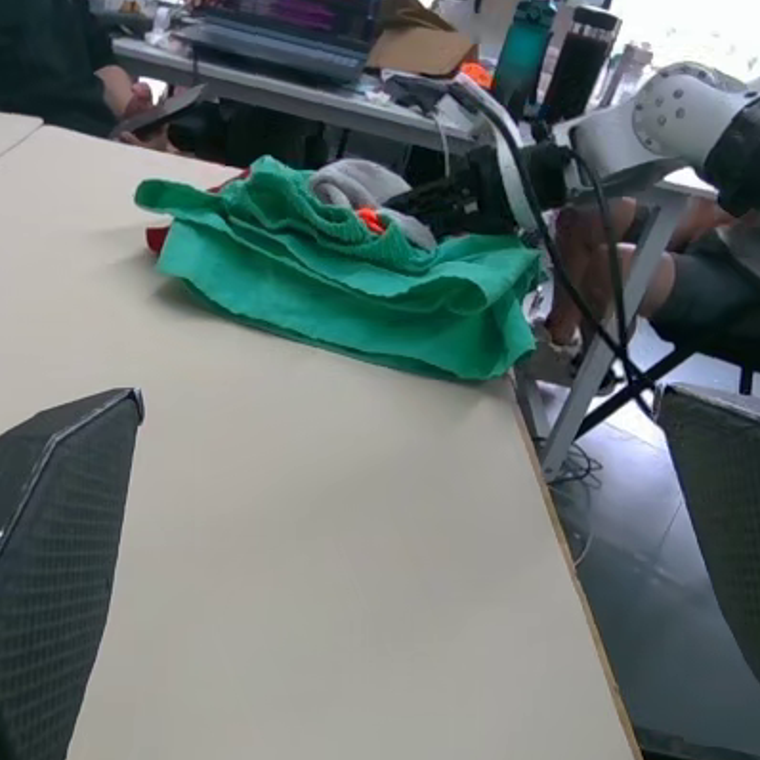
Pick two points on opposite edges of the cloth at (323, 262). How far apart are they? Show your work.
Physical span ~ 25.7 cm
Edges: (138, 203), (527, 328)
Apparent span = sqrt((527 - 138)**2 + (328 - 203)**2) = 409 px
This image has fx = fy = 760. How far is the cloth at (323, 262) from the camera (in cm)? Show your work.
Depth = focal length * physical span / apparent span = 760 * 25.7 / 409 = 47.8 cm
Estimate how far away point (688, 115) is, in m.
0.439
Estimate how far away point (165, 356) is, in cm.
37.6
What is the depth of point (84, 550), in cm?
8.0
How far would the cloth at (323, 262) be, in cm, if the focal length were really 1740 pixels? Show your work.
Depth = focal length * physical span / apparent span = 1740 * 25.7 / 409 = 109.3 cm
